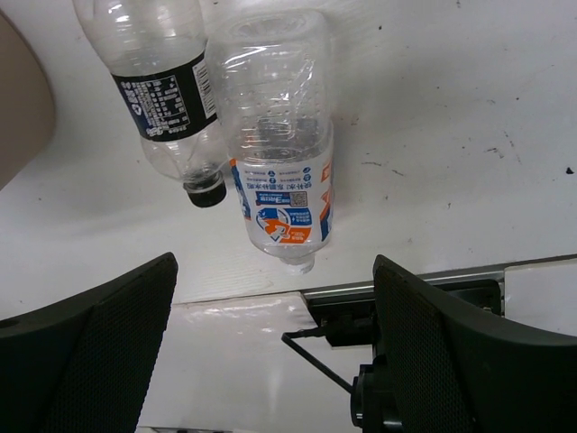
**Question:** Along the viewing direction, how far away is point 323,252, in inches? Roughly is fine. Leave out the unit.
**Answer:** 14

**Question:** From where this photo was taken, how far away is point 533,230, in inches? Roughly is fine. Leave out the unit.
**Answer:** 12

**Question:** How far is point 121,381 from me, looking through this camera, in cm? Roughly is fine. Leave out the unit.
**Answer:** 10

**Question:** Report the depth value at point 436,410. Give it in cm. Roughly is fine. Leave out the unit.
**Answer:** 8

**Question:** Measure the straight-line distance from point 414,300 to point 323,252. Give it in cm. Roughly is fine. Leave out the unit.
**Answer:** 25

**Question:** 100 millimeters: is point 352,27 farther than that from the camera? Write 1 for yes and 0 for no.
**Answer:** 1

